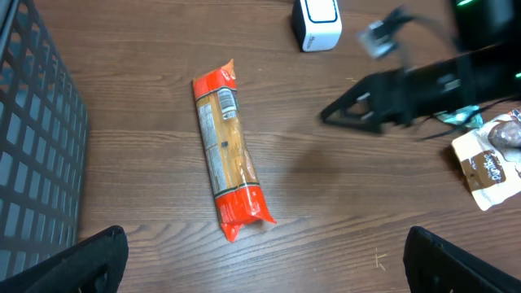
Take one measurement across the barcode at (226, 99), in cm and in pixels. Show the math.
Physical span ≈ 4.2 cm
Opposite edges: (224, 88), (229, 111)
Apparent span = √((229 - 224)² + (111 - 88)²) = 24 px
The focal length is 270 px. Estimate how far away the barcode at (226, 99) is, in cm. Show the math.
Distance = focal length × physical span / apparent span = 270 × 4.2 / 24 = 47.2 cm
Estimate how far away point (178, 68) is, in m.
0.528
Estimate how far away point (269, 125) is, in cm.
51.3
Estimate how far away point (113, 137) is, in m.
0.447
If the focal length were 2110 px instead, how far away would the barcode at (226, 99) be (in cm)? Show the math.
Distance = focal length × physical span / apparent span = 2110 × 4.2 / 24 = 369.2 cm
